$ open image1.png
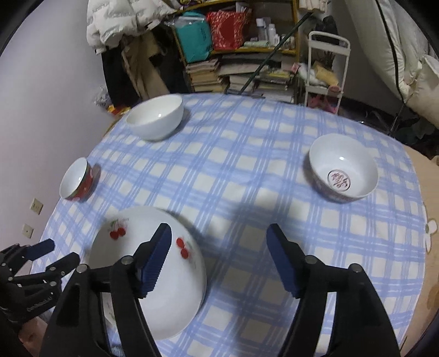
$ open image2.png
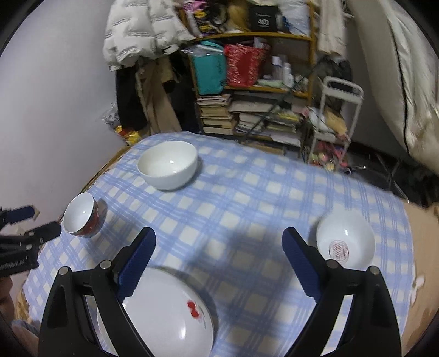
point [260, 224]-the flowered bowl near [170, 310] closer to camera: The flowered bowl near [170, 310]
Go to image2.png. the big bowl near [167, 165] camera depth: 405 millimetres
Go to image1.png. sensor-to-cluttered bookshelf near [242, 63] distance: 843 millimetres
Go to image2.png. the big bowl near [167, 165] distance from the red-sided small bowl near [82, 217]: 268 millimetres
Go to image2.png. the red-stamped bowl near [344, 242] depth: 225 millimetres
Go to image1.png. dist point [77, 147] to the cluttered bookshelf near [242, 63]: 1245 millimetres
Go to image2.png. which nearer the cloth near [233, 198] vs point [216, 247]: Point [216, 247]
